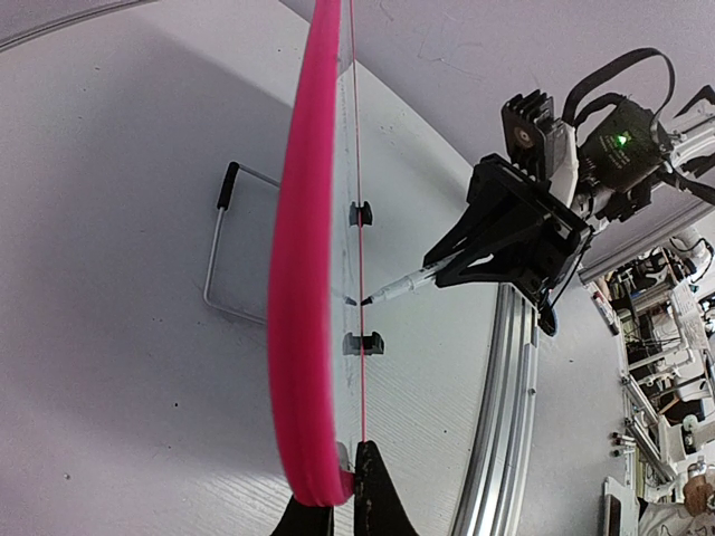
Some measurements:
Operator: I need to know which is nearer the camera, the surface at [351, 36] or the surface at [197, 303].
Robot: the surface at [197, 303]
Operator: Between the surface at [351, 36] and the surface at [22, 154], how far is it? I need it in centimetres. Don't use digits.
Robot: sixty-five centimetres
Operator: is the surface at [379, 60] behind the surface at [466, 322] depth-wise
(yes/no)
Robot: yes
Operator: I'd like the distance from the camera to the surface at [564, 315]. I need it in centimetres. Don't use digits.
Robot: sixty-eight centimetres
